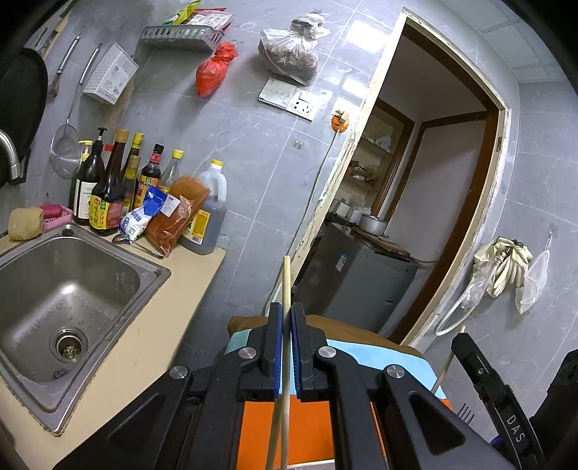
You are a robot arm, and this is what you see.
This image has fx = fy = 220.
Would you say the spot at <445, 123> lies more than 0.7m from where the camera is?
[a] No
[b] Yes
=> [b]
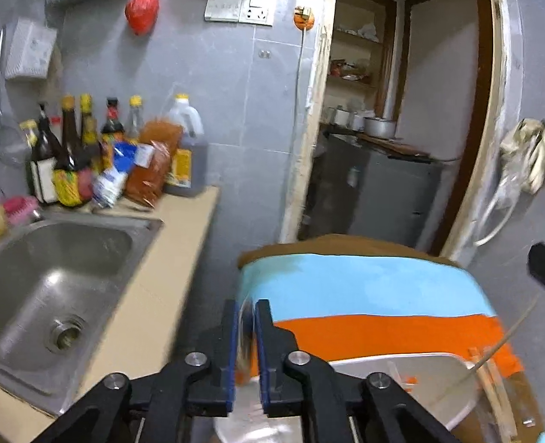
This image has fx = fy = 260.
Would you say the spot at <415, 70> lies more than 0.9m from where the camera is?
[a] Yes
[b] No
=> [a]
